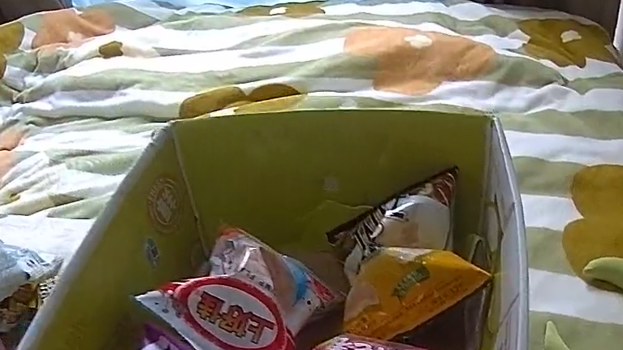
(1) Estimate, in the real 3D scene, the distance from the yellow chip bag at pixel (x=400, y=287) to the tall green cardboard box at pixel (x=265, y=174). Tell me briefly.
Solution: Somewhere around 5.7 inches.
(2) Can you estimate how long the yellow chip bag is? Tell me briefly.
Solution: 2.8 inches, roughly.
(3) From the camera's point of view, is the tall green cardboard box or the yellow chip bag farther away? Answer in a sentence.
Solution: The tall green cardboard box is more distant.
